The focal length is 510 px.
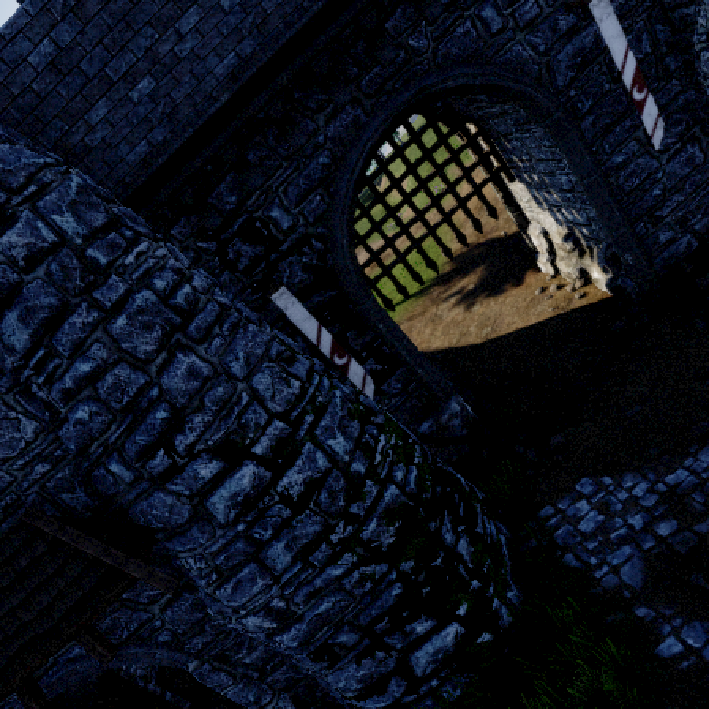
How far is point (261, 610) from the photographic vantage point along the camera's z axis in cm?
699

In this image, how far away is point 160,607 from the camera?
7.44 metres

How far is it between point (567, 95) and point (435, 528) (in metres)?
8.10

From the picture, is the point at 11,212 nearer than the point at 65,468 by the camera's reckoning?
Yes

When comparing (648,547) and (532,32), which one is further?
(532,32)

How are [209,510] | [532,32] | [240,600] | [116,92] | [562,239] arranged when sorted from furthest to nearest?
1. [562,239]
2. [532,32]
3. [116,92]
4. [240,600]
5. [209,510]

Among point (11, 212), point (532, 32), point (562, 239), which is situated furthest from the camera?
point (562, 239)

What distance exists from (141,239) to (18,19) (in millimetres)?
3775

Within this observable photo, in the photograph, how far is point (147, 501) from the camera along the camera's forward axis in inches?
250

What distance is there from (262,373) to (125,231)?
7.77ft

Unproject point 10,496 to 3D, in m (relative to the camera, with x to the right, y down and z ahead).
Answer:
(-4.40, 1.82, 6.30)

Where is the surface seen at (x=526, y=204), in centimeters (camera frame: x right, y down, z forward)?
(454, -396, 1359)

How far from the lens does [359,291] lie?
9635mm

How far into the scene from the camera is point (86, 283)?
18.3 ft

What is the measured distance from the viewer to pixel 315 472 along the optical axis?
21.5 feet

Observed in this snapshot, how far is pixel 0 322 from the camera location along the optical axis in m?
5.50

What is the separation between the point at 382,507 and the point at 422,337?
1070 centimetres

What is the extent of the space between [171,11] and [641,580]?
10.6 meters

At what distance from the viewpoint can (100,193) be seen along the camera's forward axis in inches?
235

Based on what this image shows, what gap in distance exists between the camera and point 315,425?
676 cm

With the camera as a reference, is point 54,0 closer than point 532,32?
Yes

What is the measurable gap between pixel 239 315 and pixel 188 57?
4031 mm

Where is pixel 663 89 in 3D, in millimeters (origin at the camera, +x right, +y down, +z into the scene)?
(5896, -5058, 9891)
